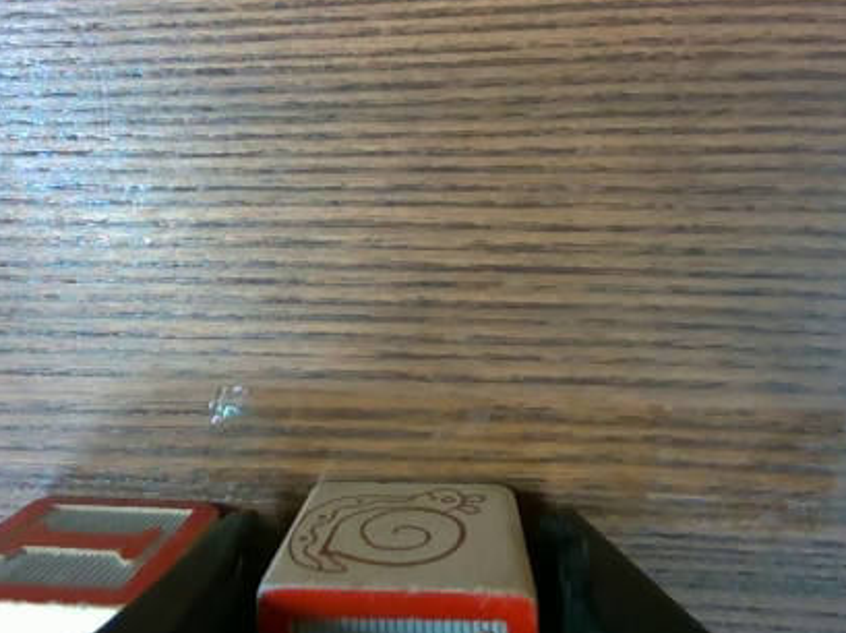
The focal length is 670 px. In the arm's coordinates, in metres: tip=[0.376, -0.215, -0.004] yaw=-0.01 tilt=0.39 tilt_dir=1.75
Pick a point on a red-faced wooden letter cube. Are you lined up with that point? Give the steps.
Red-faced wooden letter cube: at (396, 588)
Going straight down, the gripper lands at: (401, 547)
Gap right in the image ≈ 0.001 m
Gap up in the image ≈ 0.005 m, ignoring height (the point only appears below the landing spot because of the viewpoint)
Image right, in the arm's axes = (cos(yaw), sin(yaw)) = (cos(-0.01), sin(-0.01)) = (1.000, -0.010)
Image up, in the arm's axes = (-sin(yaw), cos(yaw)) = (0.010, 1.000)
Move = gap right * image right + gap up * image up = 0.001 * (1.000, -0.010) + 0.005 * (0.010, 1.000) = (0.001, 0.005) m
Target = tip + move = (0.376, -0.215) + (0.001, 0.005) = (0.377, -0.210) m
Distance to move = sqrt(0.001^2 + 0.005^2) = 0.005 m
Lined up (within 0.02 m)? 0.005 < 0.02, so yes
